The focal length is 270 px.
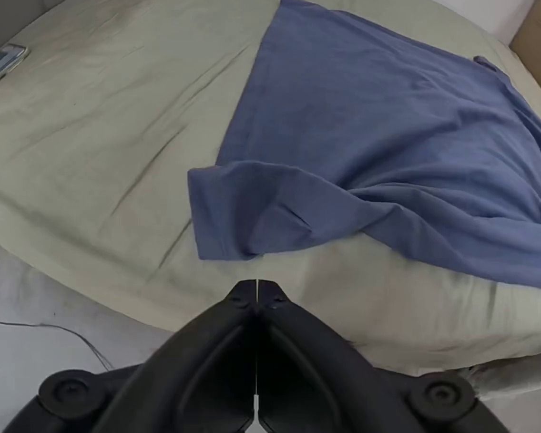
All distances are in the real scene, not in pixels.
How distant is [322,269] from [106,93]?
9.81 inches

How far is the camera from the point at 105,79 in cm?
22.0

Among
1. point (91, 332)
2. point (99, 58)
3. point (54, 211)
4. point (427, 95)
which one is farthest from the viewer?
point (91, 332)

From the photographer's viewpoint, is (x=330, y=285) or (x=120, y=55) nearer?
(x=330, y=285)

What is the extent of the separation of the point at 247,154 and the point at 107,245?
0.122 m

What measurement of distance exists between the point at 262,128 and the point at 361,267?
0.451ft

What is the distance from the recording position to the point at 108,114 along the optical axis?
200 millimetres

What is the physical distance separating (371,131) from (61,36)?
43.4cm

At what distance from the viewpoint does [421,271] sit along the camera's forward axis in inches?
7.47

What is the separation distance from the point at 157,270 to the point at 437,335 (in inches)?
8.02

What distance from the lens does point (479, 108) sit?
27.7 cm

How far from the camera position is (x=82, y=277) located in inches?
5.74

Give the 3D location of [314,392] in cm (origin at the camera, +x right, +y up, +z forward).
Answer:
(1.2, -4.8, 6.4)

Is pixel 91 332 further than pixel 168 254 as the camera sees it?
Yes

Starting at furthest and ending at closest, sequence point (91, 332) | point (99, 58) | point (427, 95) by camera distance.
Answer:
1. point (91, 332)
2. point (427, 95)
3. point (99, 58)

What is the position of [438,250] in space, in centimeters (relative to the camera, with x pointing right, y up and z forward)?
(13.2, -3.2, 18.9)

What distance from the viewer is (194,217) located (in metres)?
0.172

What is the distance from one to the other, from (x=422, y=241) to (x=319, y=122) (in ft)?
0.451

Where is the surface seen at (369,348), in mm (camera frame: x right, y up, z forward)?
(69, -95, 171)

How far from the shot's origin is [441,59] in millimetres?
364

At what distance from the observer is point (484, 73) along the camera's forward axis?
0.372 meters

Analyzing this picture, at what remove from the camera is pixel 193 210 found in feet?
0.568

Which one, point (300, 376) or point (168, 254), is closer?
point (300, 376)
